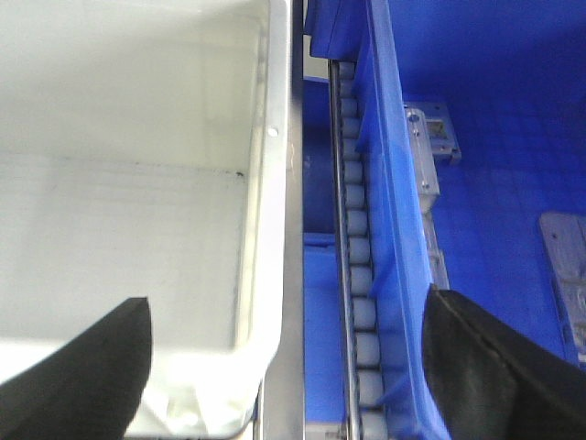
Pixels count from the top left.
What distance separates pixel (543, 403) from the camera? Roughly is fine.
7 cm
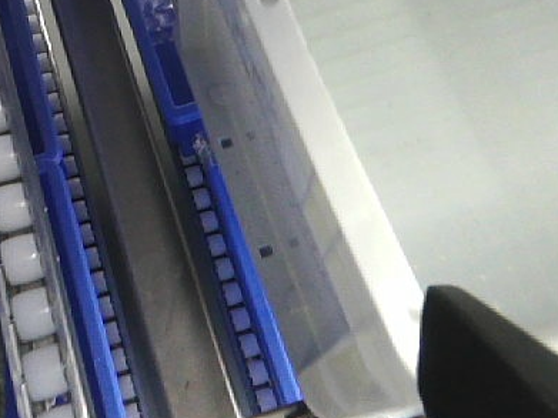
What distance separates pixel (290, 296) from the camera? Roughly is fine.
41 cm
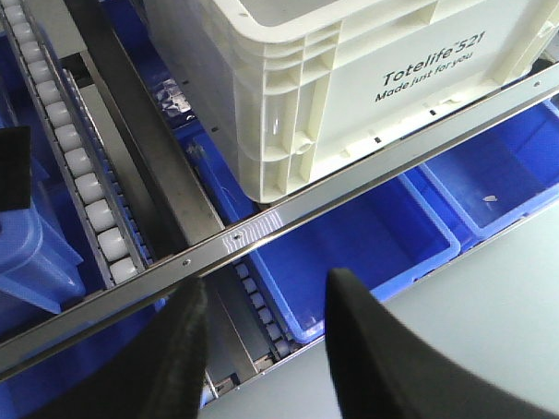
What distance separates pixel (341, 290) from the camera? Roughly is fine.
10 cm
